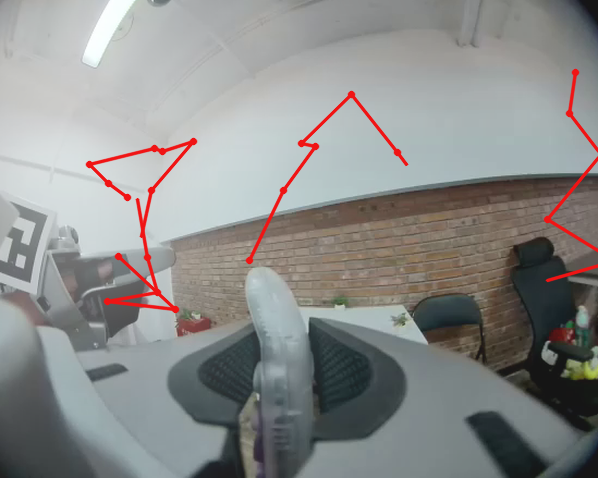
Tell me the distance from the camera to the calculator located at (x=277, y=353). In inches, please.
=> 3.4 in
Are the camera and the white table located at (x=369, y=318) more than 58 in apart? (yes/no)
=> no
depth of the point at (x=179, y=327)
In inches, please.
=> 54.2 in
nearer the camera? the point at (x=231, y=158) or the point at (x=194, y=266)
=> the point at (x=231, y=158)
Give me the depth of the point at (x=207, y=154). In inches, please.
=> 55.5 in
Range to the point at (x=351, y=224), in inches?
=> 40.7 in
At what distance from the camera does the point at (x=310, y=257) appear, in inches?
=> 44.1 in
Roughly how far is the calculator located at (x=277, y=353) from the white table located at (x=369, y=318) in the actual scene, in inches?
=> 35.5 in
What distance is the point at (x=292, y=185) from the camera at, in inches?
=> 40.9 in
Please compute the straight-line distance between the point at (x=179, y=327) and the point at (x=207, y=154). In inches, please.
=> 73.0 in
